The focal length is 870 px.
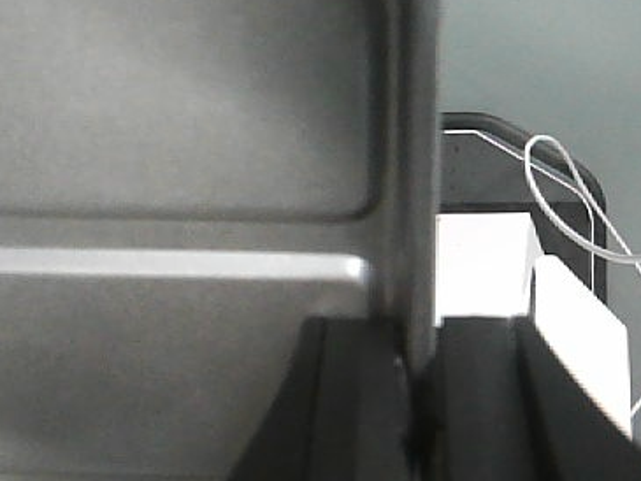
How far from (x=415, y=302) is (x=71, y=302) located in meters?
0.046

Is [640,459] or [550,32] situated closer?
[640,459]

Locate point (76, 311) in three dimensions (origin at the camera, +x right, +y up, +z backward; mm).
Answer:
(-32, -9, -121)

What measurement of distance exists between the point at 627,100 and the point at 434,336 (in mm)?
939

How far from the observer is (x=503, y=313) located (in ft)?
2.189

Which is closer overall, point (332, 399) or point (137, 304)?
point (332, 399)

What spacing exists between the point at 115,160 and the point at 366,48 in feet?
0.122

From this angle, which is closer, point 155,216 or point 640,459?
point 640,459

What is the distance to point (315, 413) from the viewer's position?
91mm

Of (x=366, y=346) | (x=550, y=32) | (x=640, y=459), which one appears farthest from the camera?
(x=550, y=32)

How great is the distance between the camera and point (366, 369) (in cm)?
9.8

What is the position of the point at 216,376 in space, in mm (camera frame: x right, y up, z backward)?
(-14, -18, -123)

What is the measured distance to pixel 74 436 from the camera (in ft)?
0.431

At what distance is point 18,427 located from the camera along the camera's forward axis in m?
0.132

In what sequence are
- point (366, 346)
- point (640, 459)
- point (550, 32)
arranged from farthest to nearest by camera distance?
point (550, 32) > point (366, 346) > point (640, 459)

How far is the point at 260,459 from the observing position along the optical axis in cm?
8.6

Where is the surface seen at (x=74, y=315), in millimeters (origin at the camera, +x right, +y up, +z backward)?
(-32, -10, -121)

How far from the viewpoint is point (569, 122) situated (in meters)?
1.015

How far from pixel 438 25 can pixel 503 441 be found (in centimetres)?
4.7

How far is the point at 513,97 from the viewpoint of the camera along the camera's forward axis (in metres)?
1.059

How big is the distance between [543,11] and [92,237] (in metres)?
0.930

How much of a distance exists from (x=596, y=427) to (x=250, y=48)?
59 mm

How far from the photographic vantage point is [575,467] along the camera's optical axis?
0.079 m
